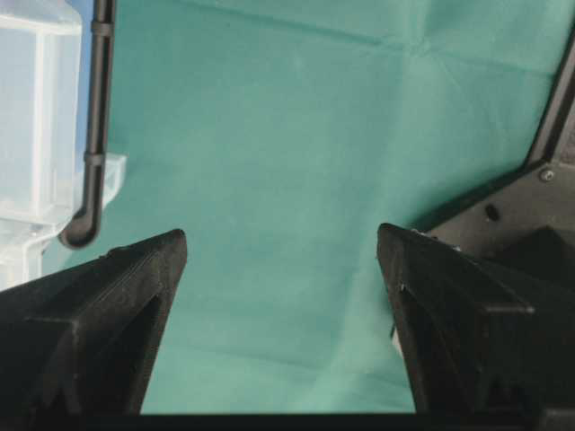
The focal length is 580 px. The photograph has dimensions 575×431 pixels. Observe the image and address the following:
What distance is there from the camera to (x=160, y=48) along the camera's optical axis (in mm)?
344

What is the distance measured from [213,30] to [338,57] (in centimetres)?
7.5

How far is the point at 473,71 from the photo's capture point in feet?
1.137

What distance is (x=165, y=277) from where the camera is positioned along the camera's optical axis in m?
0.147

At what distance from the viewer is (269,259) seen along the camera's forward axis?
400 mm

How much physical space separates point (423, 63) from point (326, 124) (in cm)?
6.8

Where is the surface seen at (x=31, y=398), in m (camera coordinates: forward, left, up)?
(0.082, 0.035, -0.024)

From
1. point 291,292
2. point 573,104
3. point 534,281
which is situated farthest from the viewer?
point 291,292

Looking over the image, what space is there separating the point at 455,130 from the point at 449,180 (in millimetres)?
33

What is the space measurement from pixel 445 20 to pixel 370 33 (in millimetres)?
43

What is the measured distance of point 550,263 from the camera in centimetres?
35.1

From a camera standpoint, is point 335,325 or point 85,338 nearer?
point 85,338

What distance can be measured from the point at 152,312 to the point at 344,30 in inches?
9.86

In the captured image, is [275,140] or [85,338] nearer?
[85,338]

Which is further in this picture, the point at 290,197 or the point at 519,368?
the point at 290,197

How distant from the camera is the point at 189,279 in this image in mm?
408

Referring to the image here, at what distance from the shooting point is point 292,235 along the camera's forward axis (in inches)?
15.49

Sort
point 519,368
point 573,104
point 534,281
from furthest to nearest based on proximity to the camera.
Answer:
point 573,104
point 534,281
point 519,368

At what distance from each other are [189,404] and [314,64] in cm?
27.2

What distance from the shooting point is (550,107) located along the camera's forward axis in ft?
1.149

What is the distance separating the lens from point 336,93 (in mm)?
355

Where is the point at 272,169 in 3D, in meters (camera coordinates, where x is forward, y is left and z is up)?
(0.375, 0.007, 0.035)

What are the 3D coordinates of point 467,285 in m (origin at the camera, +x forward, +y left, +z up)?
(0.106, -0.033, -0.011)
